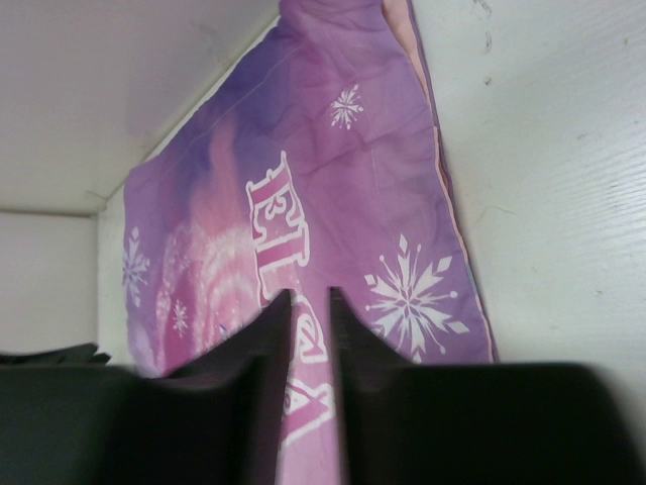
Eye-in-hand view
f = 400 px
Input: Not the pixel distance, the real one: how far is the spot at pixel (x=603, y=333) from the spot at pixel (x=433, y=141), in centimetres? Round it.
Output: About 13 centimetres.
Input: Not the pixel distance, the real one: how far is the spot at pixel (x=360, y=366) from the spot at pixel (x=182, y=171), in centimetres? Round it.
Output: About 48 centimetres.
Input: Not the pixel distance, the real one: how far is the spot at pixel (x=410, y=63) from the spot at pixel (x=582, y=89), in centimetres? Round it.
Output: About 10 centimetres.
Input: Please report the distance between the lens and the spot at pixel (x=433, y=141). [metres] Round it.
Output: Maybe 0.23 metres.
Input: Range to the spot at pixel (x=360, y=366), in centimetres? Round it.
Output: 8 centimetres.
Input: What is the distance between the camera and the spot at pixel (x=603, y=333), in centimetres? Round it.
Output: About 17 centimetres from the camera.
